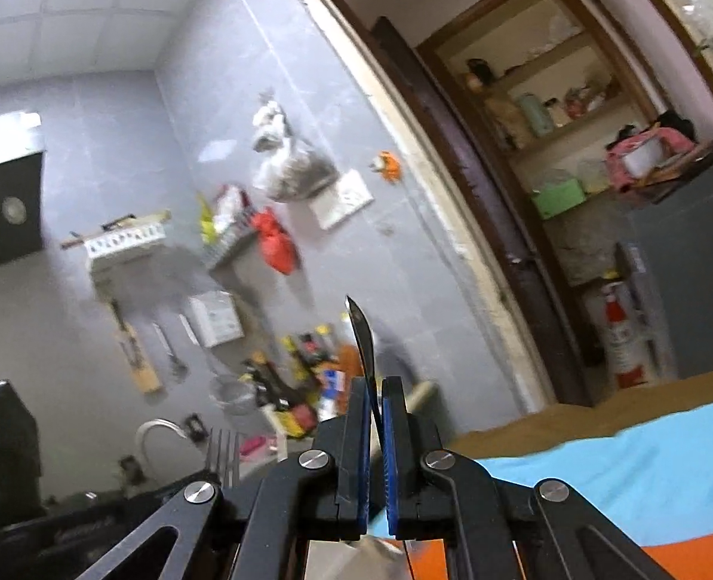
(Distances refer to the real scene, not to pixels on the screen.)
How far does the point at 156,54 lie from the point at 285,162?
104.7 centimetres

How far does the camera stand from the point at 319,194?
914 mm

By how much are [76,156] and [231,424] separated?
3.390 feet

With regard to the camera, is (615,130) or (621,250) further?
(615,130)

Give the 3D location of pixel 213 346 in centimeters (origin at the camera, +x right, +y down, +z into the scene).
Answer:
(-44.4, 17.4, 107.0)

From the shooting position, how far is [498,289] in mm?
751

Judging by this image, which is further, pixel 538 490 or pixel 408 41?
pixel 408 41

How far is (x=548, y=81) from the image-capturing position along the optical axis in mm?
1536

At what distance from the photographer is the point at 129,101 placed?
111.1 cm

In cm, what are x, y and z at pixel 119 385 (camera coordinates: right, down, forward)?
(-65.1, 25.8, 82.8)

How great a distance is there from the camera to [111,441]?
2.467 feet

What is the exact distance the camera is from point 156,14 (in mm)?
954

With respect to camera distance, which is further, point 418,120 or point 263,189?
point 263,189

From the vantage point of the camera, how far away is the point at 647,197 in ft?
2.682

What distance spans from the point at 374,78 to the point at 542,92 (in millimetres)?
1389

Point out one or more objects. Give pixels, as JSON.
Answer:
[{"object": "knife", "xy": [363, 339]}]

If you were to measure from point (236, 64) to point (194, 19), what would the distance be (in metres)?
0.396

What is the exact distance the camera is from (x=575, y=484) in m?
0.288
